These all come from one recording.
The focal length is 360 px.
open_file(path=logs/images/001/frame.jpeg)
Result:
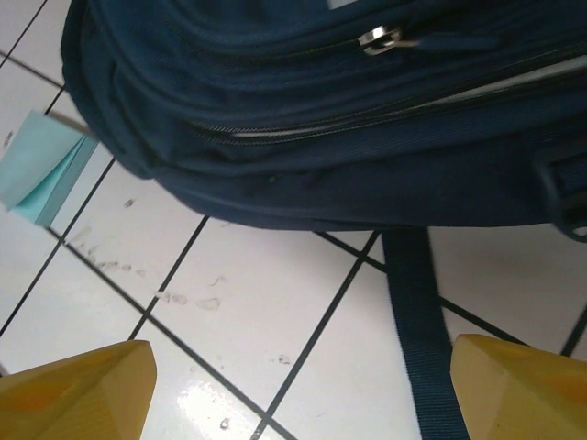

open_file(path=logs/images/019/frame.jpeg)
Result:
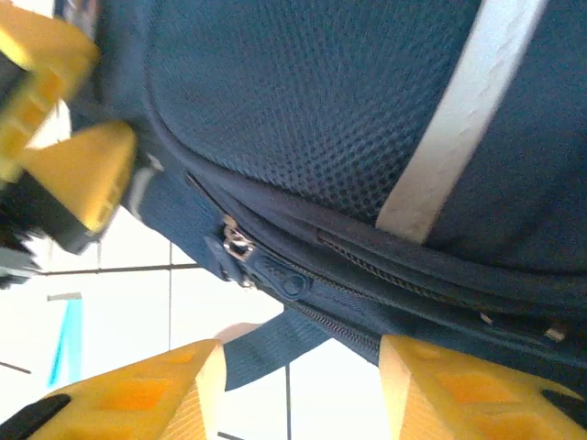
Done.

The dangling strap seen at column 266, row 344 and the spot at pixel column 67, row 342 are 21 centimeters apart.
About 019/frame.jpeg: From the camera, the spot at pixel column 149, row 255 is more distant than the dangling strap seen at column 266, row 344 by 7 centimeters.
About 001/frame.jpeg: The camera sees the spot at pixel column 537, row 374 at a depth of 7 centimeters.
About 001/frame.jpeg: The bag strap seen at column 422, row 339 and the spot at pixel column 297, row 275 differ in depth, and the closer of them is the bag strap seen at column 422, row 339.
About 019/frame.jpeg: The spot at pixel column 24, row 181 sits 19 centimeters from the camera.
